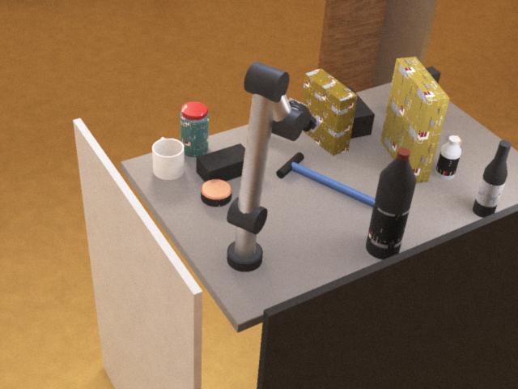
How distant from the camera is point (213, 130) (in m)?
3.847

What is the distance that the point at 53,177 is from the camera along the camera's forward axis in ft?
11.433

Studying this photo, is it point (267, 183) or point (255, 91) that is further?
point (267, 183)

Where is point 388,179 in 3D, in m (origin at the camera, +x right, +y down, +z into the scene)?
(0.305, -0.035, 1.782)

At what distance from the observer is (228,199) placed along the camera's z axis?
6.705 ft

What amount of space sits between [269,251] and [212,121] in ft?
6.769

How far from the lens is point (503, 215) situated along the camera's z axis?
1.821 meters

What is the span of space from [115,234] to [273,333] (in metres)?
0.603

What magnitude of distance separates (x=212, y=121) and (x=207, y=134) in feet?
5.715

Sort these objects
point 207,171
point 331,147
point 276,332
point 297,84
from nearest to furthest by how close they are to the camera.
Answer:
point 276,332
point 207,171
point 331,147
point 297,84

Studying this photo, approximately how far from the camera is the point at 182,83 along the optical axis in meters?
4.172

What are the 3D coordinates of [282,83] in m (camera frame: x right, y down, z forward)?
(0.050, -0.235, 1.594)

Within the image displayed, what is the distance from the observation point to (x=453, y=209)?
6.863 feet

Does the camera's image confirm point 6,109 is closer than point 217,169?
No

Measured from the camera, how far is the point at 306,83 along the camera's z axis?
7.338ft

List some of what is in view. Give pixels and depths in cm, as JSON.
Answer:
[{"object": "jar", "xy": [194, 129], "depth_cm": 213.4}, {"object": "box", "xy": [222, 164], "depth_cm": 209.9}]

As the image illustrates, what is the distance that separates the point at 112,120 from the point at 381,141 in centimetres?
192.5

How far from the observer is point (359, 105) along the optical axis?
2.326 m
